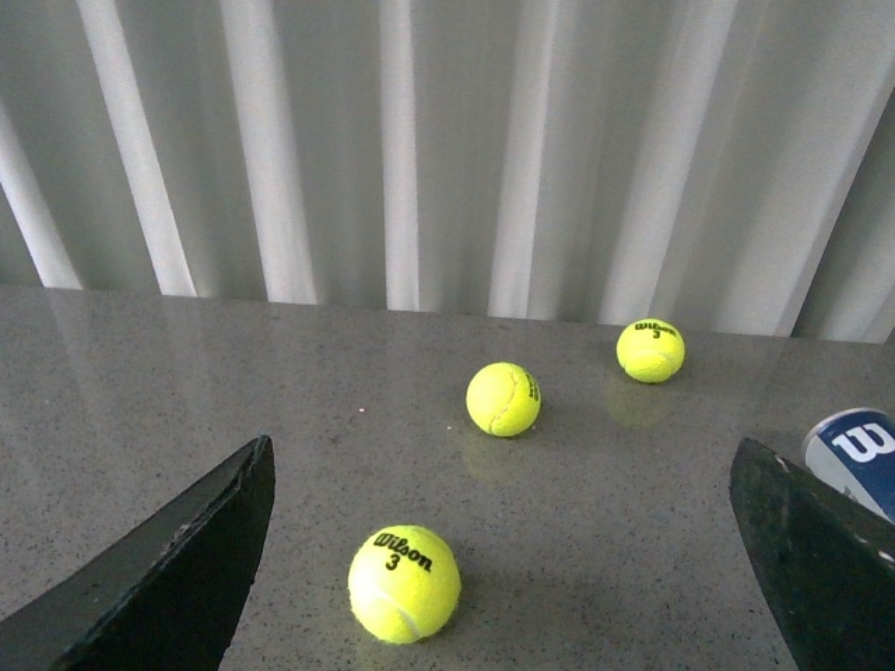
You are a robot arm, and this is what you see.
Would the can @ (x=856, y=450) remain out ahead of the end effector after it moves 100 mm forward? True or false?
True
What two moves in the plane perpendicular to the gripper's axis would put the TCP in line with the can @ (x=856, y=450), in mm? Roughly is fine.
270 mm right, 182 mm down
